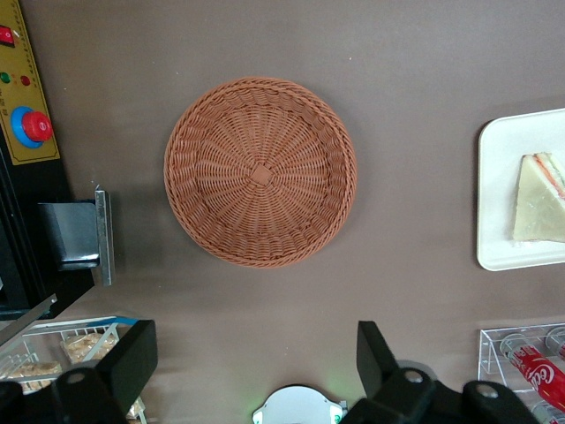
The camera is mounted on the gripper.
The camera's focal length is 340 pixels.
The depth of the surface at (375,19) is 0.500 m.
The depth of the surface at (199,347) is 0.687 m.
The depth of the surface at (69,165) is 0.578 m.
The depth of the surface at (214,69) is 0.526 m.
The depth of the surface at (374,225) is 0.597 m.
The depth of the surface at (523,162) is 0.551 m.
